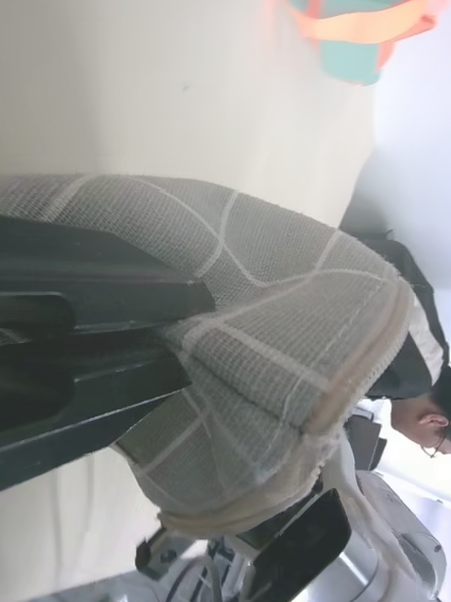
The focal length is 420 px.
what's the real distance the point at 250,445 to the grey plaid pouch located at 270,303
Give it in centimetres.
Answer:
Approx. 3.2 cm
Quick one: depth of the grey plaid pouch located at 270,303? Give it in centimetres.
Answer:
Approx. 9.0 cm
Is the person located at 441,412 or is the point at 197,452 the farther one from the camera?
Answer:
The person located at 441,412
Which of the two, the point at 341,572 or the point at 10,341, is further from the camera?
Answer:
The point at 341,572
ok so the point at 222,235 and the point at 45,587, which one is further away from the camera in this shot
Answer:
The point at 45,587
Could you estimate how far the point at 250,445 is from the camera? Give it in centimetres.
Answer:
Approx. 7.0 cm
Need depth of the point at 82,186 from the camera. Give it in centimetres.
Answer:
Approx. 9.5 cm
